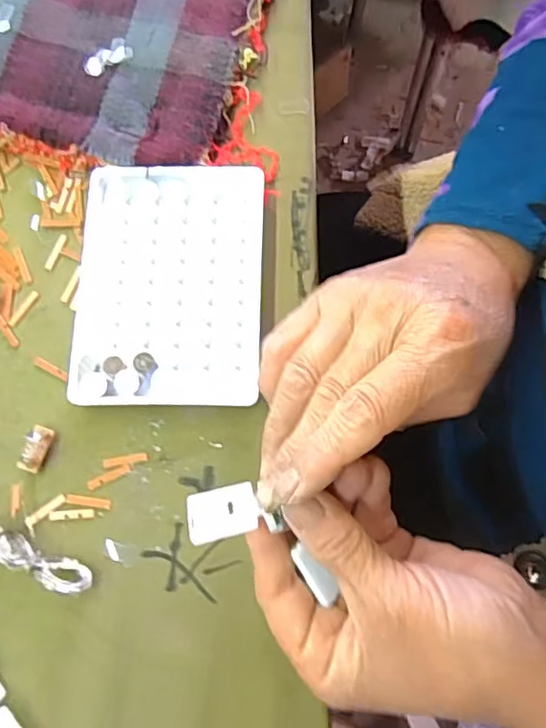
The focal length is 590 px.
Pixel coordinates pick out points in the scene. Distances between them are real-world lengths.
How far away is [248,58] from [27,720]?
0.355 metres

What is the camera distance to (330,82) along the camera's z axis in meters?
1.104

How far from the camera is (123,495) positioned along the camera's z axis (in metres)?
0.294

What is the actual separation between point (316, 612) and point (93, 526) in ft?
0.390

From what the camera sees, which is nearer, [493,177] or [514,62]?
[493,177]

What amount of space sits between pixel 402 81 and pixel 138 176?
1047 millimetres

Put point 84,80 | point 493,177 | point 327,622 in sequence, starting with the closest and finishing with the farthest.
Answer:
point 327,622, point 493,177, point 84,80

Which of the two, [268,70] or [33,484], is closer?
[33,484]

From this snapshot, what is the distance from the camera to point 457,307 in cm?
20.9

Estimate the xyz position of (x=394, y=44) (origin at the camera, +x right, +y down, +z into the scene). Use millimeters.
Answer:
(268, -698, 1224)

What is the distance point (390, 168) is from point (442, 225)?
95.7 centimetres

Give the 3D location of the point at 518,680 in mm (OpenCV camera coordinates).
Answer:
(87, 110, 206)

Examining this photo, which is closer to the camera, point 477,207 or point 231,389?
point 477,207

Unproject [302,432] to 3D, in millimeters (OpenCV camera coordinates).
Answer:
(12, 25, 224)

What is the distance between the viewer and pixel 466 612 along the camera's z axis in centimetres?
21.0

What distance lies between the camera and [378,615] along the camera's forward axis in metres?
0.215

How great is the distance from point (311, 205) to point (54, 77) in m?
0.164

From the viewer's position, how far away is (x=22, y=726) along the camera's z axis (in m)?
0.271

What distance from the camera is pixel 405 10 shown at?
1.203m

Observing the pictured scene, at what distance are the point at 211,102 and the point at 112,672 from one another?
0.964ft

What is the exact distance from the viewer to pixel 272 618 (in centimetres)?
23.8

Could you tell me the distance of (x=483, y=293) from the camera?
23.4 centimetres

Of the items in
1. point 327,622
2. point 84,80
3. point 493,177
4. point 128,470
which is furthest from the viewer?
point 84,80
